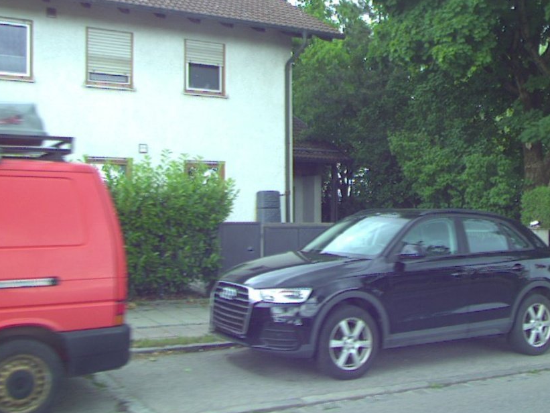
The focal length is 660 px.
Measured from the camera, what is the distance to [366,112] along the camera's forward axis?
19.8 m

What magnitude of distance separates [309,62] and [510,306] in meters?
18.5

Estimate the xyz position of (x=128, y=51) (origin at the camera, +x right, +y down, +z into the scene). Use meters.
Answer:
(-3.32, -3.39, 14.86)

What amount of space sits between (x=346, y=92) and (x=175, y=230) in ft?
43.0

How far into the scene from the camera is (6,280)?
183 inches

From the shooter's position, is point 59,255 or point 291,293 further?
point 291,293

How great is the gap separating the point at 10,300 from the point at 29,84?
10.3 meters

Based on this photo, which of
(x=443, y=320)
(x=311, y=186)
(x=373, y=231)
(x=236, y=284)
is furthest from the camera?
(x=311, y=186)

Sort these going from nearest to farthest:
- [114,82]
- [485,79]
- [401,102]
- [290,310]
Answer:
[290,310] → [114,82] → [485,79] → [401,102]

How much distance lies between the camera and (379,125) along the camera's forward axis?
20.2 m

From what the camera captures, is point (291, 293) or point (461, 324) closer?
point (291, 293)

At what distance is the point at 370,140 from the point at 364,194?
179 cm

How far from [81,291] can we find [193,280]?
796 cm

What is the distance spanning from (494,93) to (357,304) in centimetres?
1639

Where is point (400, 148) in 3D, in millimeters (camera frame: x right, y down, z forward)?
(3412, -1518, 18106)

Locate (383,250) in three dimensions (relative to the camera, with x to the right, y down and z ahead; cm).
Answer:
(108, 42, 661)

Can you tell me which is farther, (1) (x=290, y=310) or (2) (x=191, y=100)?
(2) (x=191, y=100)

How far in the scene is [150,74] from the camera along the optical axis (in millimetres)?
15075

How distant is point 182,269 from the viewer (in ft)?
35.5

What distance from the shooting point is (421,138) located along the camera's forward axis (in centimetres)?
1863

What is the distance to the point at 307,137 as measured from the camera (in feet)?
72.6

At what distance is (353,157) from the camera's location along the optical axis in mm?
20614

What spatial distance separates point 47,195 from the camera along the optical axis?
4861 millimetres
